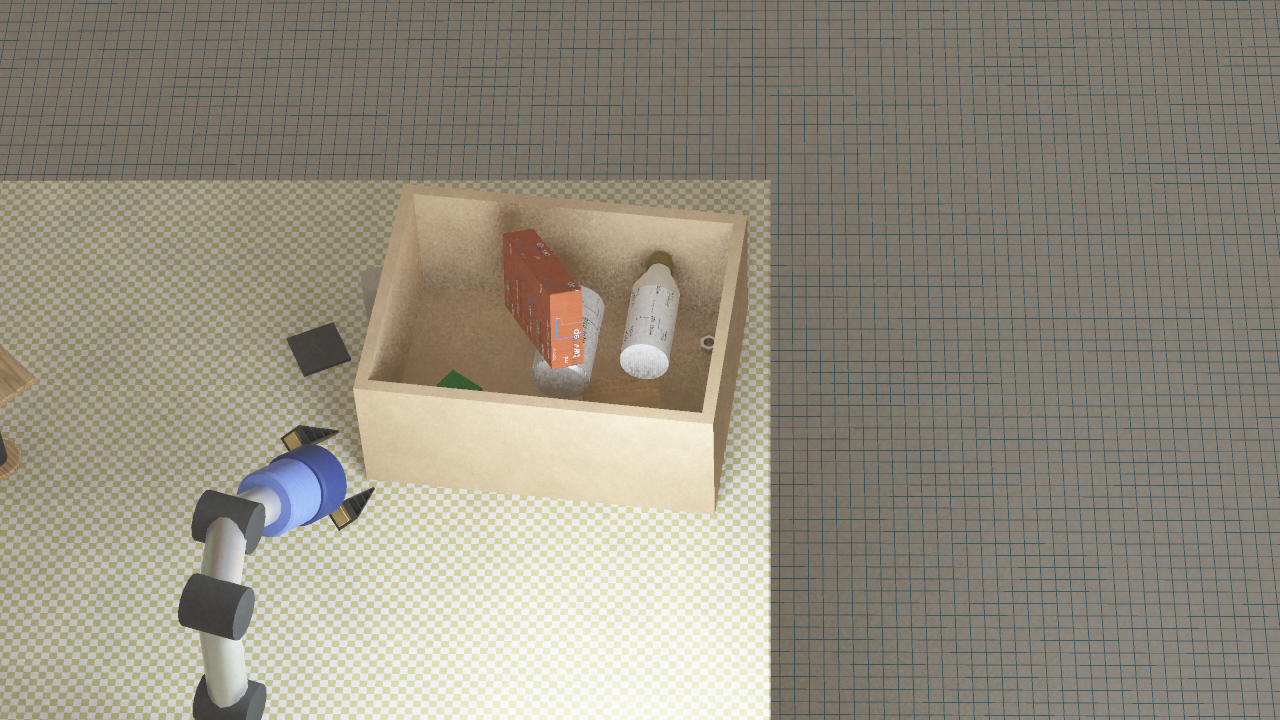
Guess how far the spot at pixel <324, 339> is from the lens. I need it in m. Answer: 4.01 m
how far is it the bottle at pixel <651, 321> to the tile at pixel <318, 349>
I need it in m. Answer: 0.42 m
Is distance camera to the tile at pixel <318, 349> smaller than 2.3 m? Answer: no
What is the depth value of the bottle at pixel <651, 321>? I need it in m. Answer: 3.84 m
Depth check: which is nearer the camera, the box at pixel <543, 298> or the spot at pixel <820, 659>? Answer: the box at pixel <543, 298>
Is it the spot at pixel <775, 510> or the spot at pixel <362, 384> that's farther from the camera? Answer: the spot at pixel <775, 510>
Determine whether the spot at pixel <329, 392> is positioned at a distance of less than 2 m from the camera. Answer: no
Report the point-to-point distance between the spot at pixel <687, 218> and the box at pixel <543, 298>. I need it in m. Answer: 0.23 m
